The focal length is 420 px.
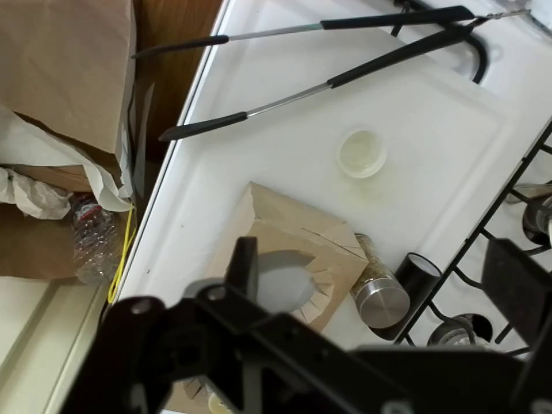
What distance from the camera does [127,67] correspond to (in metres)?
0.523

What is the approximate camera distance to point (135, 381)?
0.276 feet

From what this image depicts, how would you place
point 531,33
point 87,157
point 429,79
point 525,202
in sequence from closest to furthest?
point 429,79 < point 531,33 < point 525,202 < point 87,157

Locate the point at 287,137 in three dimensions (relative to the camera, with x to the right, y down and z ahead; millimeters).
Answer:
(10, -62, 372)

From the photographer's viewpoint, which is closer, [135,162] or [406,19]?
[406,19]

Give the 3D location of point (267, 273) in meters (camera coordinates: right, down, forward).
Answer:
(-0.008, 0.069, 0.433)

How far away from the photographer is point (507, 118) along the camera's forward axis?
392mm

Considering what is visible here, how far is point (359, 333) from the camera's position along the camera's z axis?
488 millimetres

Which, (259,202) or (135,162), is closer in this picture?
(259,202)

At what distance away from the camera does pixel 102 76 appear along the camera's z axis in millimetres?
491

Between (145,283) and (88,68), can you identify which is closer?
(145,283)

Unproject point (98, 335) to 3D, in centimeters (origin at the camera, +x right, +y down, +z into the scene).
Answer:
(-4.1, 3.0, 9.8)

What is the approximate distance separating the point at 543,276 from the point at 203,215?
0.311 meters

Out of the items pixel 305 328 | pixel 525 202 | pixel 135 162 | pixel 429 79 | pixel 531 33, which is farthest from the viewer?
pixel 135 162

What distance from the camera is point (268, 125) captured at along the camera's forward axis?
366 mm

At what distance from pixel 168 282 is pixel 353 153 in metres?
0.221

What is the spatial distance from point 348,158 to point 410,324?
0.852 ft

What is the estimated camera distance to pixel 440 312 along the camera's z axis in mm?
547

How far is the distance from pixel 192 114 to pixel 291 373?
30.7cm

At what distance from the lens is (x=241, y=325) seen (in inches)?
3.81

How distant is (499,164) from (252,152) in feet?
0.883

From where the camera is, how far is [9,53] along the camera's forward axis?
407 millimetres

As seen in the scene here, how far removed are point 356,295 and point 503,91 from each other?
0.260m
